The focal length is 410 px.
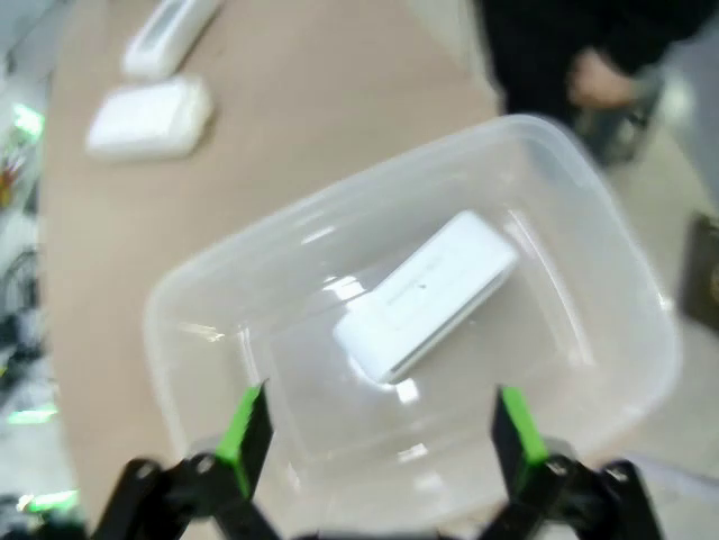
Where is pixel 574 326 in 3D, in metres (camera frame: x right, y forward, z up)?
(0.178, 0.305, -0.039)

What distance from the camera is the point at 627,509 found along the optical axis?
66 millimetres

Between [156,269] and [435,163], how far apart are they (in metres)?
0.302

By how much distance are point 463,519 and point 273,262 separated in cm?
25.4

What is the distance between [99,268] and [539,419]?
0.482 m

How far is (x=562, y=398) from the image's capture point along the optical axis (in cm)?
29.4

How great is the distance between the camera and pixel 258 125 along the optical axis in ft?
1.353

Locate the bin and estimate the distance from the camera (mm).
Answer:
[202,327], 314 mm

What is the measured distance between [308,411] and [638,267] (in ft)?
0.899

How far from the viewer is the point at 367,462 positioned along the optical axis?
31.1 centimetres

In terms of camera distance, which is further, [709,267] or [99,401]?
[709,267]

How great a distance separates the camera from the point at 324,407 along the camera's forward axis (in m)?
0.329

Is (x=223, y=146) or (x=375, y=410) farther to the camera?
(x=223, y=146)

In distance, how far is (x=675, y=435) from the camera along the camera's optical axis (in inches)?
38.27

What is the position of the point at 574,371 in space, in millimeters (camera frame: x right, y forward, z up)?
(176, 298, -75)

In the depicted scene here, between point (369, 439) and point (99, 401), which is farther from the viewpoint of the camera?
point (99, 401)

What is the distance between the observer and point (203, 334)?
1.041 feet

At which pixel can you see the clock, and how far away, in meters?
(426,295), 0.264 meters

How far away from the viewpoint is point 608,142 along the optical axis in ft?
3.288
